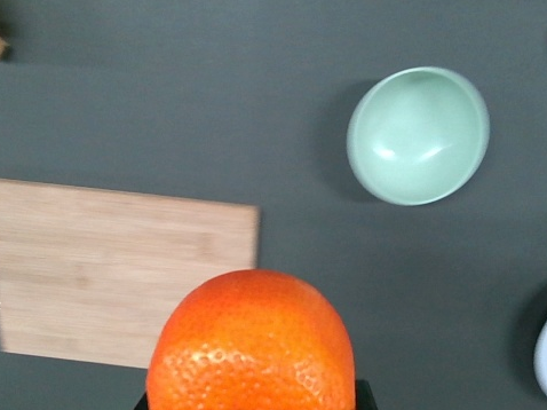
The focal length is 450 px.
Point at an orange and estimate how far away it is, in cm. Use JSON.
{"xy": [251, 384], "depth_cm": 11.9}
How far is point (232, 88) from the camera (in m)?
0.482
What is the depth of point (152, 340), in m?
0.585
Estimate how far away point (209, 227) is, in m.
0.524
